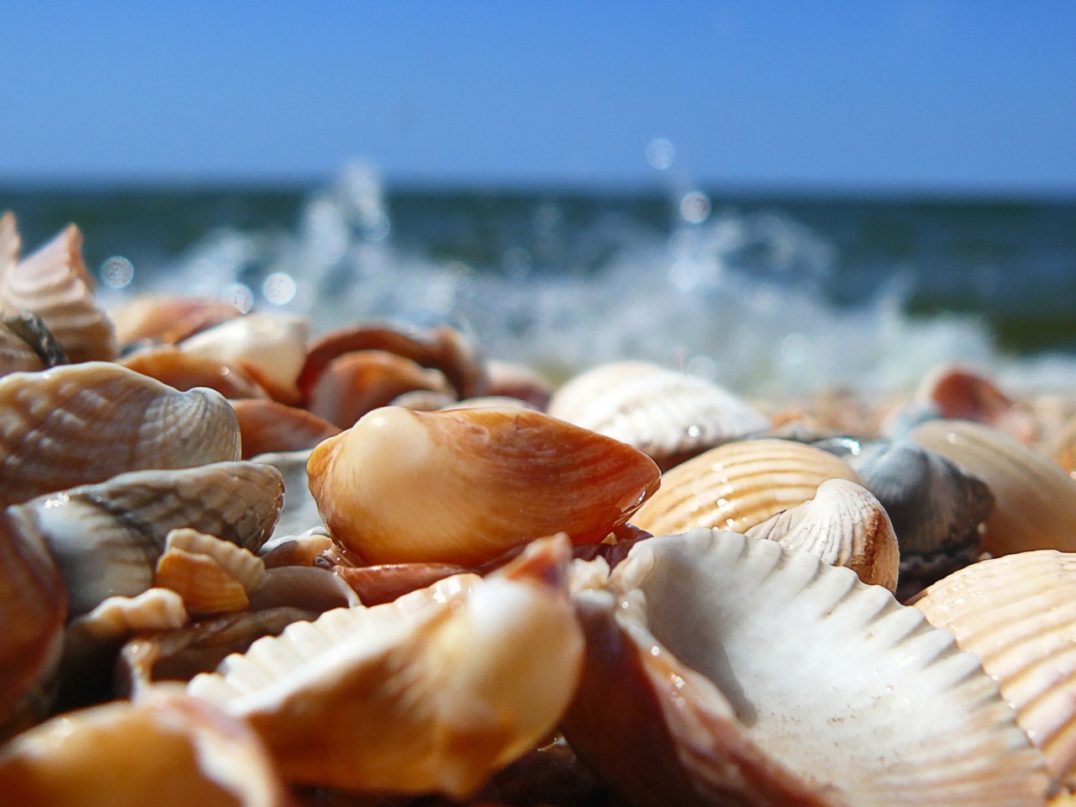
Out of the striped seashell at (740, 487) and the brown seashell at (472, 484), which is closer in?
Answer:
the brown seashell
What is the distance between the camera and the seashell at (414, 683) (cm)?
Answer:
approx. 8.5 cm
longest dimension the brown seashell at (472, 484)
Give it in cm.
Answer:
approx. 2.6 cm
